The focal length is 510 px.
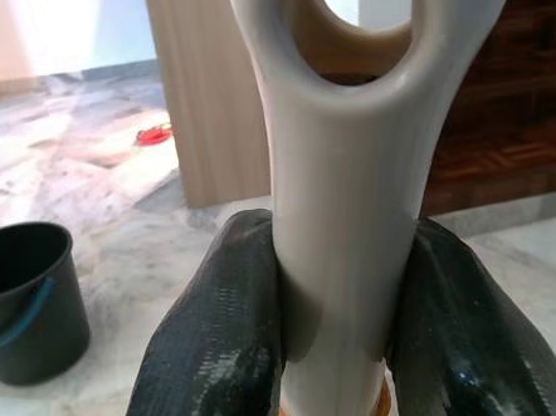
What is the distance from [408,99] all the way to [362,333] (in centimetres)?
4.0

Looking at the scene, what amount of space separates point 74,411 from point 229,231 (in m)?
1.060

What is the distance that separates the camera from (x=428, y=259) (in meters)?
0.076

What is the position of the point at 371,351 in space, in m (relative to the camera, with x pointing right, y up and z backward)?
(0.016, -0.024, -0.086)

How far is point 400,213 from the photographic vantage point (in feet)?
0.222

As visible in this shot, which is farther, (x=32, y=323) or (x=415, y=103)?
(x=32, y=323)

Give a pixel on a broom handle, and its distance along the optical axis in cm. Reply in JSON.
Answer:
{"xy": [356, 120], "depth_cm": 5.9}

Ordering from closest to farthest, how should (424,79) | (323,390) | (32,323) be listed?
(424,79) < (323,390) < (32,323)

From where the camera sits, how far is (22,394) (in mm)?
1058

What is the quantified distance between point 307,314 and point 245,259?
0.014 metres

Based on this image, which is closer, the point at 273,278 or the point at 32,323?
the point at 273,278

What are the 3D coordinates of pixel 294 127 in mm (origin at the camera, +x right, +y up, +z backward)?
(2, 10, -62)

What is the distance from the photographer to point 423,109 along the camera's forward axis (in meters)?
0.059

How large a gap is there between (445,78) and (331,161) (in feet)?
0.054

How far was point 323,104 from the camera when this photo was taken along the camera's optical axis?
0.059m

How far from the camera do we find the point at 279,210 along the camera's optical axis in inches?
2.89

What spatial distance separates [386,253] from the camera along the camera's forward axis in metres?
0.071

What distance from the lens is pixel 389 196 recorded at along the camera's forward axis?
0.213ft
